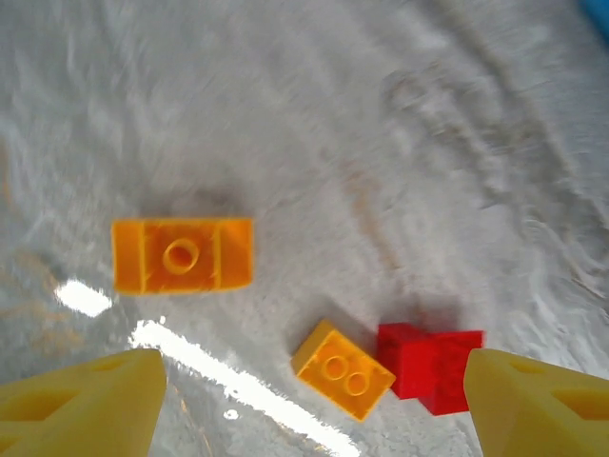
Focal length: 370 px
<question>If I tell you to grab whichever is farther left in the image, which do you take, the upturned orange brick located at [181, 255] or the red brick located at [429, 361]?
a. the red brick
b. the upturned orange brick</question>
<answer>b</answer>
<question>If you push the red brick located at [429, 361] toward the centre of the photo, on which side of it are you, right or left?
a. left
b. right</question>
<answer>b</answer>
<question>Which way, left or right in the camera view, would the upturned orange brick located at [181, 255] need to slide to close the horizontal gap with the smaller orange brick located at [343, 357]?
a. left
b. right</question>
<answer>b</answer>
